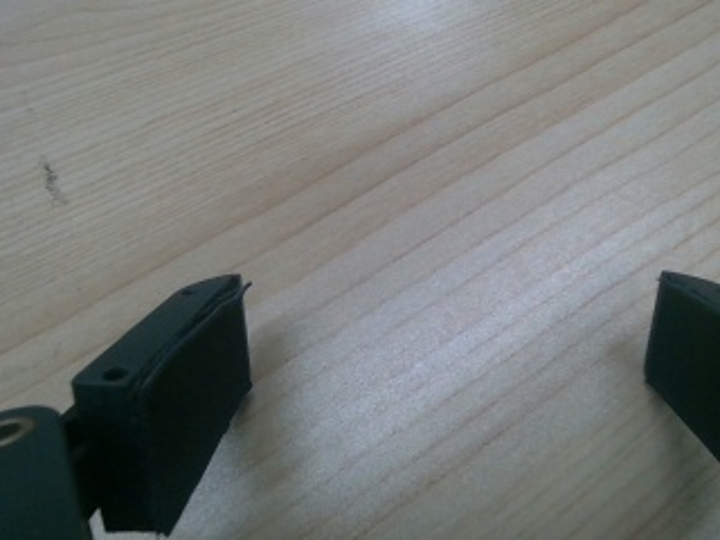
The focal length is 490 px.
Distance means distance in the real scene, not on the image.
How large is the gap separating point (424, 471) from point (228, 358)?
43 mm

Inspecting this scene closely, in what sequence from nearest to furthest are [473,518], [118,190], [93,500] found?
1. [93,500]
2. [473,518]
3. [118,190]

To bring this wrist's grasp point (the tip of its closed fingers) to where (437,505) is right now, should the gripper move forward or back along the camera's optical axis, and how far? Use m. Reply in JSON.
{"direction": "back", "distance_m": 0.022}

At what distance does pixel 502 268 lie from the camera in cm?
11.0

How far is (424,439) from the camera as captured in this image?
96 millimetres

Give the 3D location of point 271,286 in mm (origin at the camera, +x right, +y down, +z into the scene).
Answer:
(-20, 4, 114)

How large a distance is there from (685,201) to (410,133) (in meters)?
0.071

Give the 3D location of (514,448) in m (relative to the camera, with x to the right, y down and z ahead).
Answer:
(0.030, 0.035, 0.093)

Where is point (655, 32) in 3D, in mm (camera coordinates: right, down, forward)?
(89, -71, 139)

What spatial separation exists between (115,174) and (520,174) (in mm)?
106

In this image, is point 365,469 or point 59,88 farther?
point 59,88

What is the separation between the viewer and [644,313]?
0.102 metres

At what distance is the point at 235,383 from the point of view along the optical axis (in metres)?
0.085

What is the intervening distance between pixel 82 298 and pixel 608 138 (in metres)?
0.136

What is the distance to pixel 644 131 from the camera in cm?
12.3

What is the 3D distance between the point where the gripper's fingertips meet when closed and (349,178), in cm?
3.9

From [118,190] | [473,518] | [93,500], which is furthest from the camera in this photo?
[118,190]

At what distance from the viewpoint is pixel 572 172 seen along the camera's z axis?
0.120 m

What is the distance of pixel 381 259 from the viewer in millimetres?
115

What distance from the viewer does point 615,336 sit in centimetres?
10.1

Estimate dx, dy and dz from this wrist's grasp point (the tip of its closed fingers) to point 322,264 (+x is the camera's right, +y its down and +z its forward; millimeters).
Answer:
(-27, -9, 3)

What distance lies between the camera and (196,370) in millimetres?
73

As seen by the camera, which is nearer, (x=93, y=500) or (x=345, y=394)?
(x=93, y=500)

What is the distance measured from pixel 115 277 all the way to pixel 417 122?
3.35 inches

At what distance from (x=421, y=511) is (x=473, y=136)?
9.1 centimetres

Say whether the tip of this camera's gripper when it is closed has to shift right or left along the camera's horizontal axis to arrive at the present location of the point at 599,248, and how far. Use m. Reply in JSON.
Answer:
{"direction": "right", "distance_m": 0.038}

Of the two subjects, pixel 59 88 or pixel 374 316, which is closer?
pixel 374 316
